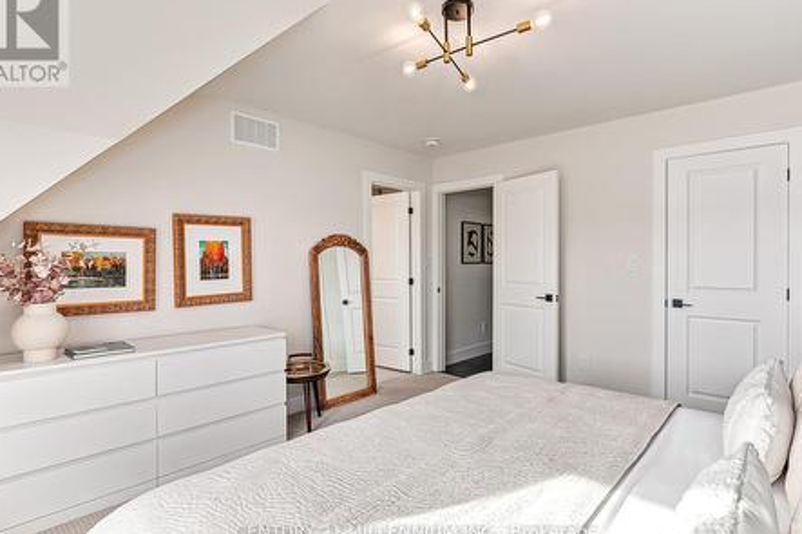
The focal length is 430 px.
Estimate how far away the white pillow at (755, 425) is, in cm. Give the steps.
Opposite edges: (775, 358), (771, 483)
True span: about 36.3 cm
Span in the image = sqrt((775 - 771)^2 + (483 - 358)^2) = 125 px
Depth = focal length * true span / span in the image = 430 * 36.3 / 125 = 124.9 cm
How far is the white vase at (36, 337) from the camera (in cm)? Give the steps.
Opposite edges: (39, 303), (39, 363)
True span: about 29.6 cm
Span in the image = 363 - 303 = 60 px
Depth = focal length * true span / span in the image = 430 * 29.6 / 60 = 212.1 cm
